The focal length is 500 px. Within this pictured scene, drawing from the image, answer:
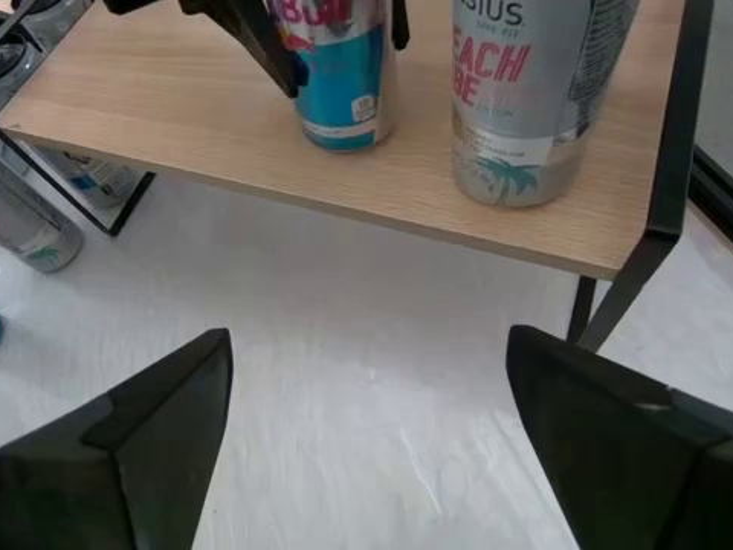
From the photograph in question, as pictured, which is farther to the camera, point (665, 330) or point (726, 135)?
point (726, 135)

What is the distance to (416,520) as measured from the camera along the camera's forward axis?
311mm

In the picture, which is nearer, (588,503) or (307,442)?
(588,503)

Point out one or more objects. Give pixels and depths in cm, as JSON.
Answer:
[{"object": "blue can", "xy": [339, 69], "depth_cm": 21.9}]

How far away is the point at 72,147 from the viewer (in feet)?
0.996

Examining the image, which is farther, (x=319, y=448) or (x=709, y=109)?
(x=709, y=109)

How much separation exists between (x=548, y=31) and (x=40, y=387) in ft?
1.431

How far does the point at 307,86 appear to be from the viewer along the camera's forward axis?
22.8 cm

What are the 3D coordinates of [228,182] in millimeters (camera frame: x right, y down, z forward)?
(-77, -52, 270)

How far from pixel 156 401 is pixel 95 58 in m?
0.357

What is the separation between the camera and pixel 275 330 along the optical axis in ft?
1.260

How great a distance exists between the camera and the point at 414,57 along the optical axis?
0.950ft

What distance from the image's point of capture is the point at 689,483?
6.4 centimetres

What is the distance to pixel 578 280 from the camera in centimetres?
36.9

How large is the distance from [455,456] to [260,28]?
0.273 metres

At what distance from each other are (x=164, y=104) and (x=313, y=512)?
280 mm

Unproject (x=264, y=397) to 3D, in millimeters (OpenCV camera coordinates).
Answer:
(-76, 91, 360)

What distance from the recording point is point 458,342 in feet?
1.180
